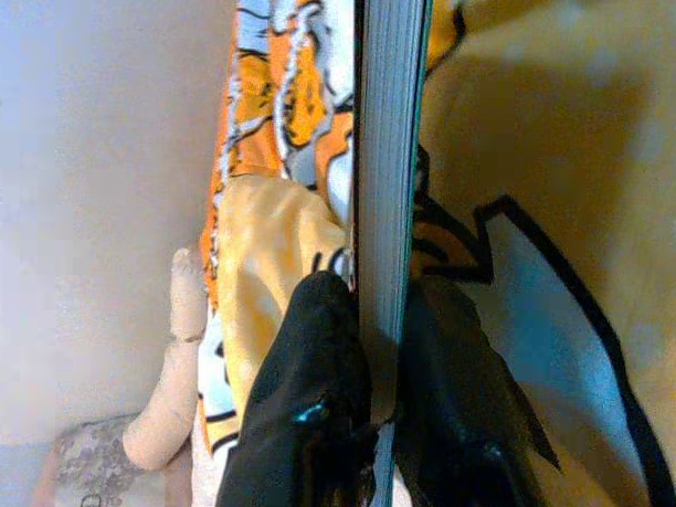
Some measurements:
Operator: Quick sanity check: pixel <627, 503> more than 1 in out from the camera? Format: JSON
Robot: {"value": true}
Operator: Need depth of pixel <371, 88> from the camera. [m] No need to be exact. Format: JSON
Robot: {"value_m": 0.07}
